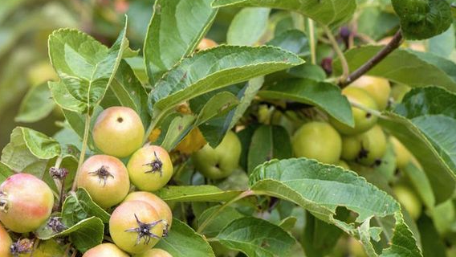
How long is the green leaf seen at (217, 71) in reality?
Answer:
Roughly 69 millimeters
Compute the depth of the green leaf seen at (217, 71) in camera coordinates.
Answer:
Roughly 601 millimeters
